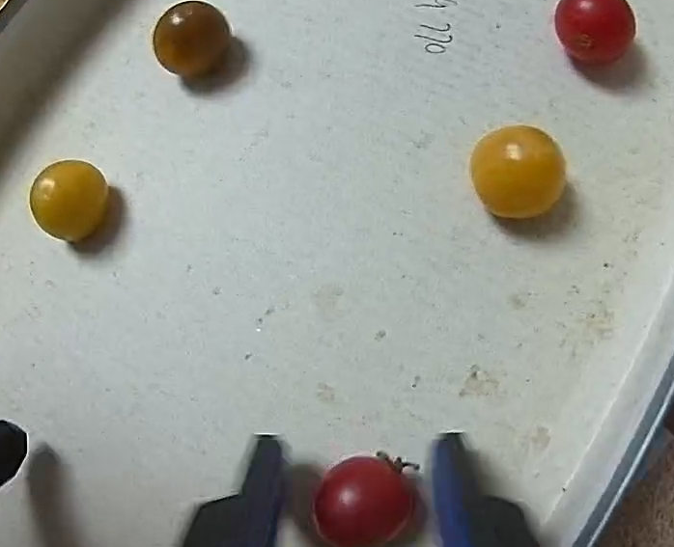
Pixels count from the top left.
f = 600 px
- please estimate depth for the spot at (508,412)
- Roughly 12.6 centimetres.
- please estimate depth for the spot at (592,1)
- Roughly 13.1 centimetres.
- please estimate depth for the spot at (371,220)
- Roughly 14.5 centimetres.
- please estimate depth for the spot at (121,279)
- Roughly 15.4 centimetres.
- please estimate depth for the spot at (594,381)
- Roughly 12.5 centimetres.
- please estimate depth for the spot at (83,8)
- Roughly 18.1 centimetres.
